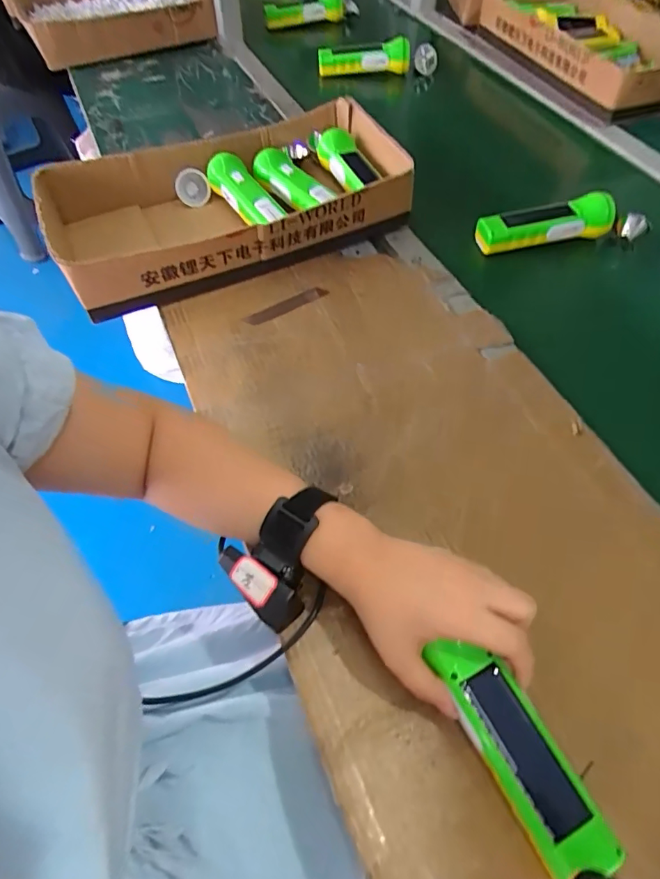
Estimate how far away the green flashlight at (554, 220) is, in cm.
64.3
